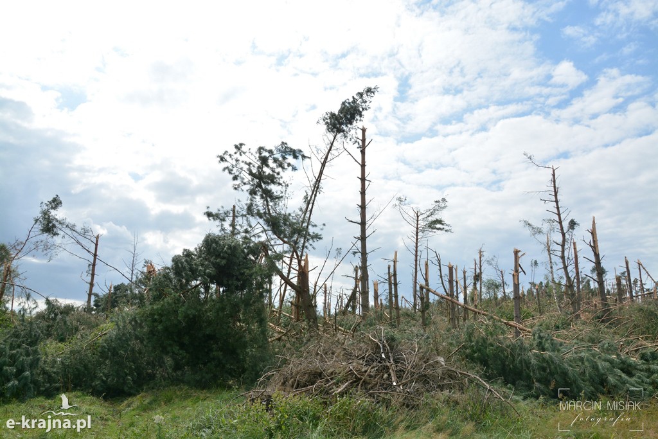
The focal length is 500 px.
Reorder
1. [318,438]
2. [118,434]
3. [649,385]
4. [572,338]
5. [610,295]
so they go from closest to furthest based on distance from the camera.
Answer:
[318,438] < [118,434] < [649,385] < [572,338] < [610,295]

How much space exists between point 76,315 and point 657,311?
16276 mm

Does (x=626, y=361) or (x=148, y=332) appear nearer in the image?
(x=626, y=361)

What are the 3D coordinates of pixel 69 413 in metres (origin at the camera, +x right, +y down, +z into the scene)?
(-4.67, 3.48, 8.91)

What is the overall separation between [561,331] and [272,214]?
313 inches

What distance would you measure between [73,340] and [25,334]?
6.32ft

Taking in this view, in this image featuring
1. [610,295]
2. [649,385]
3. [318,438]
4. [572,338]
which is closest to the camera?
[318,438]

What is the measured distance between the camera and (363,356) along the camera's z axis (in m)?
8.98

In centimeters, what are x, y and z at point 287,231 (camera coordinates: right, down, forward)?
(-114, 34, 1362)

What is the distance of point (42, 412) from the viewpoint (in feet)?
30.5

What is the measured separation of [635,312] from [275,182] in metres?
10.1

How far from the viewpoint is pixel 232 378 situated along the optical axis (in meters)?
11.8

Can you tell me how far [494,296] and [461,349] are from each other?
44.9 feet

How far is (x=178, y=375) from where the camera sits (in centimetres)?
1225

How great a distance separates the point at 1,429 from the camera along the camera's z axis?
7625 mm

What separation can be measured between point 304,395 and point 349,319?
6598mm

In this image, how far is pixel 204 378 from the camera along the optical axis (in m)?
11.7

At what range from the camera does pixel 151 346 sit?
12.0 m

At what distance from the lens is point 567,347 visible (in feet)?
33.4

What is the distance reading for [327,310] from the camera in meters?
15.2

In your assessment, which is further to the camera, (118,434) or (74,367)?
(74,367)

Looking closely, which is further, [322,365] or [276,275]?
[276,275]

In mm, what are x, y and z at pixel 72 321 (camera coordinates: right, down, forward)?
(-7770, 3081, 15055)
